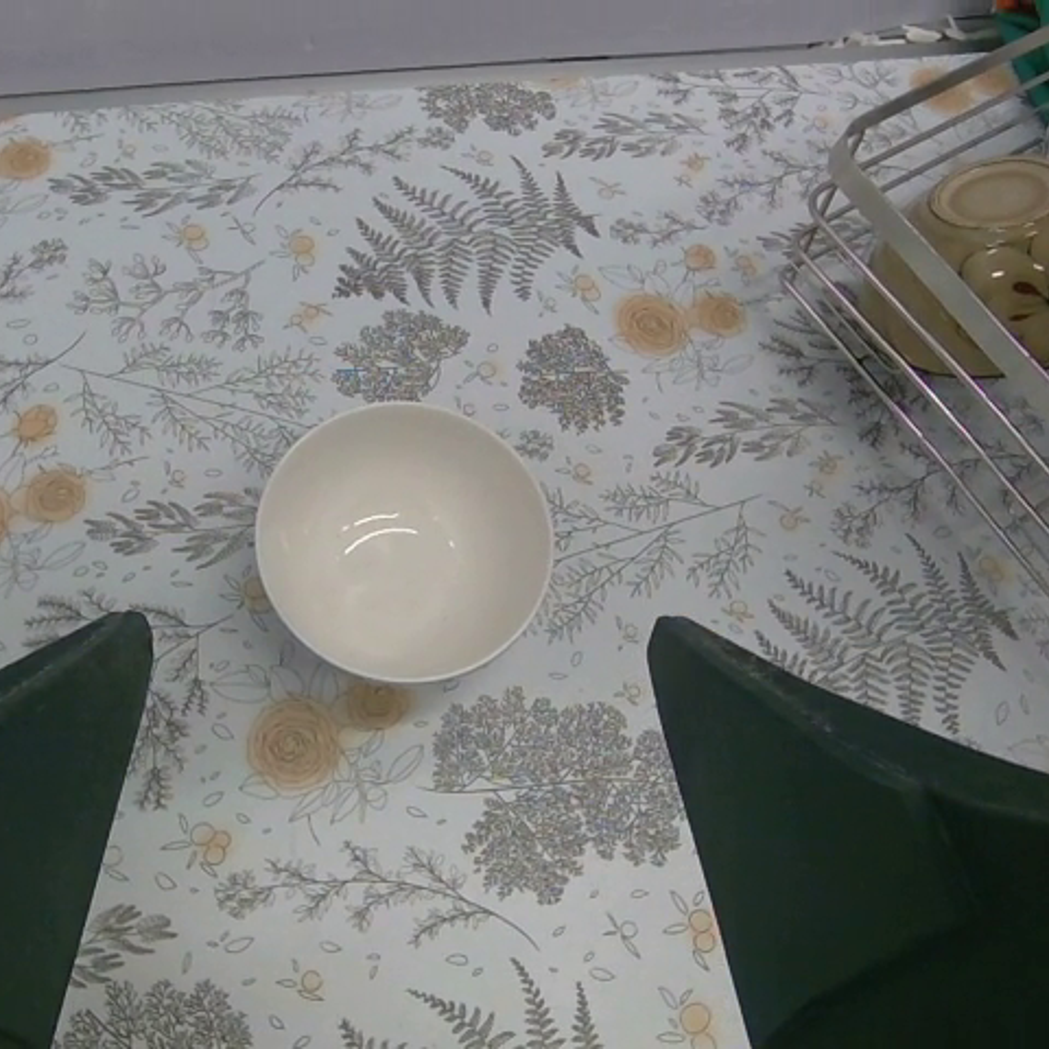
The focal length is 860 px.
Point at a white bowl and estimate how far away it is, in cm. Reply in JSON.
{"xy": [403, 529], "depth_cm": 40.3}
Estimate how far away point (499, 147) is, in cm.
49.7
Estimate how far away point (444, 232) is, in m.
0.47
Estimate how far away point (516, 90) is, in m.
0.52
